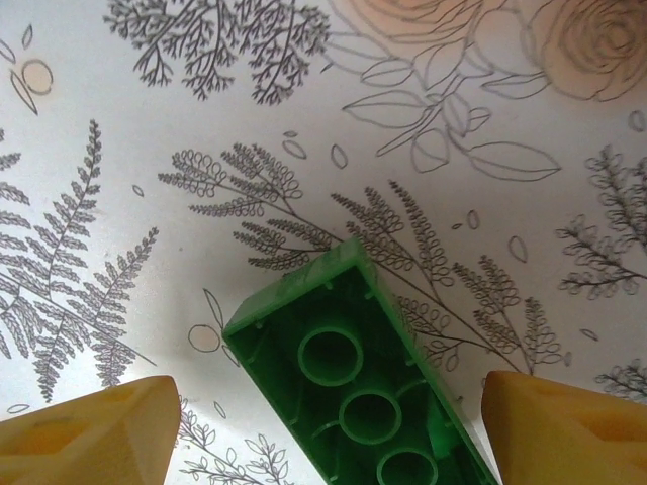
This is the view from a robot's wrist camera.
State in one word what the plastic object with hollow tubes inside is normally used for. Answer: Building
How distant is point (581, 366) from point (185, 202) (metres)? Digits only. Answer: 0.107
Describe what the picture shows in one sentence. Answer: A green toy building brick lies with its hollow underside showing on a pale surface printed with leaves and flowers, between two yellow gripper fingers.
Tell me the distance from the viewpoint to point (185, 202). [metres] Digits only. Answer: 0.095
What is the direct line distance between point (38, 349) and the green lego at (354, 379) (metres)? Digits only. Answer: 0.088
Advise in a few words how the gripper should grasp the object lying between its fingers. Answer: Grip it across its long sides.
